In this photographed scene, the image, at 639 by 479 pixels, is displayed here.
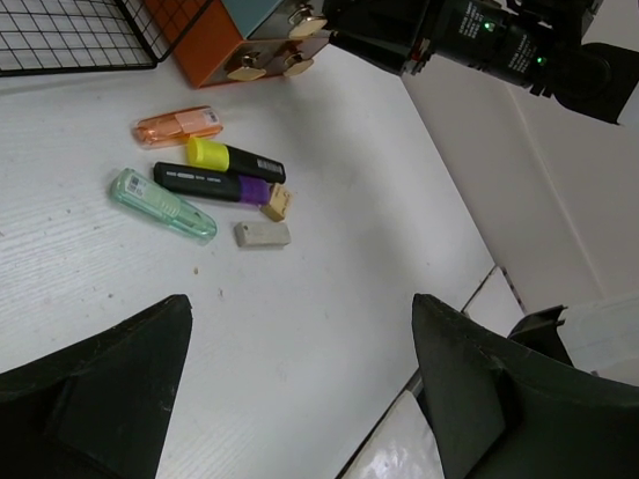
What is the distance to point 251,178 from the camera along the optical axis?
414 mm

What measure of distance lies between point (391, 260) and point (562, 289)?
39.5cm

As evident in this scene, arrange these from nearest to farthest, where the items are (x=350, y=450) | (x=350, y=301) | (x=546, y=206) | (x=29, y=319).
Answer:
(x=29, y=319) → (x=350, y=450) → (x=350, y=301) → (x=546, y=206)

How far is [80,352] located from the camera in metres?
0.094

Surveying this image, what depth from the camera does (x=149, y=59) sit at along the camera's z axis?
0.396 metres

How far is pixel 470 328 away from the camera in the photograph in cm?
10.6

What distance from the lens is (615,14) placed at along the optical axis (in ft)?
2.051

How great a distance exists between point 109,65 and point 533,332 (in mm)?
468

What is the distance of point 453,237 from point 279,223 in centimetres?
38.2

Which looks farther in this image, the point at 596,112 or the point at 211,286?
the point at 596,112

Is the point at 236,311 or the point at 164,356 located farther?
the point at 236,311

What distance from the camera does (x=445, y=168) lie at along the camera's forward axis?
80.1 cm

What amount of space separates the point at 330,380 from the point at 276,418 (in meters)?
0.074

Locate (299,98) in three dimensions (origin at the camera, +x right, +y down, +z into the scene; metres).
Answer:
(-0.024, -0.168, 0.546)

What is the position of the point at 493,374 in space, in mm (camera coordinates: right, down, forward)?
(31, 24, 80)

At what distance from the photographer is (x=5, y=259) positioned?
26.0 centimetres

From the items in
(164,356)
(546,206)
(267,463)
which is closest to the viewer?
(164,356)

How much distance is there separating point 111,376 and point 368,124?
1.975ft

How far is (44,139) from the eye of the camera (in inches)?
11.96

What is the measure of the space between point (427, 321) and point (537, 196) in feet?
2.345

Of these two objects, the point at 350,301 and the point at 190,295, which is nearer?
the point at 190,295

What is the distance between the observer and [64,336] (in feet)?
0.878

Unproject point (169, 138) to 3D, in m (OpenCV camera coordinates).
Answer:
(-0.123, -0.083, 0.371)
